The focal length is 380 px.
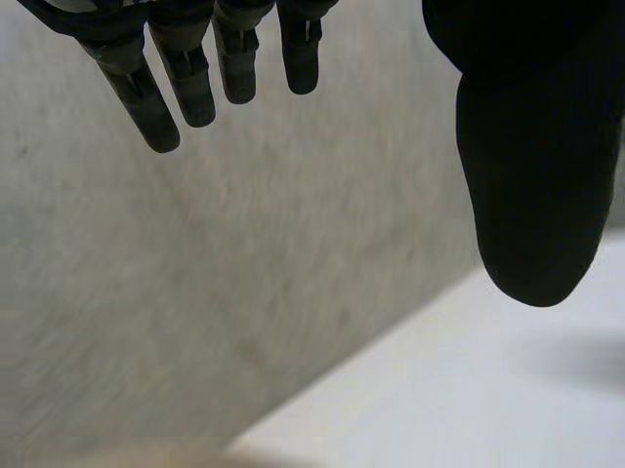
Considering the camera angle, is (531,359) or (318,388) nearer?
(531,359)

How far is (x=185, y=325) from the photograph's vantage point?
558 millimetres

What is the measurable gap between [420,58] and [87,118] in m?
0.731

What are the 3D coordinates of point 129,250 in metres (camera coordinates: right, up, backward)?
(-0.261, -0.018, -0.541)

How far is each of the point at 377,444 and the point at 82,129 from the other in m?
0.559

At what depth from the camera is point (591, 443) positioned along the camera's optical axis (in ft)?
0.953

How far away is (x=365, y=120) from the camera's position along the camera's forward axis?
0.793 m

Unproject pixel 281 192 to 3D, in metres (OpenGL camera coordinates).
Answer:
(-0.055, 0.078, -0.671)

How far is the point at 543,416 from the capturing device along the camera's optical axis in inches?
13.23

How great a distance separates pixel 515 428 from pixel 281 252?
418 millimetres

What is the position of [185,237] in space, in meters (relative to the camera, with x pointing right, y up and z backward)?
(-0.194, 0.000, -0.580)

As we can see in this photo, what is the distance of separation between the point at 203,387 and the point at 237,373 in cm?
5.3

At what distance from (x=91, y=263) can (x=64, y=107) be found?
0.223 meters

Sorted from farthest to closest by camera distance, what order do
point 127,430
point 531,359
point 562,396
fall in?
point 127,430 > point 531,359 > point 562,396

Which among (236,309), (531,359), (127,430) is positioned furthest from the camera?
(236,309)

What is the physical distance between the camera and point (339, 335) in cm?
67.7

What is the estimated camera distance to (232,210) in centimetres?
62.4

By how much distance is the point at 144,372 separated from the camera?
1.714 feet

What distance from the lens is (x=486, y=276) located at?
0.796m

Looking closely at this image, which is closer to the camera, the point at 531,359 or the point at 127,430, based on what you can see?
the point at 531,359

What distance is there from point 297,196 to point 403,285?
0.924 ft

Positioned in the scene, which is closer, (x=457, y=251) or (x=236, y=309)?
(x=236, y=309)

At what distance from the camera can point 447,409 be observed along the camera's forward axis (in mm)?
406
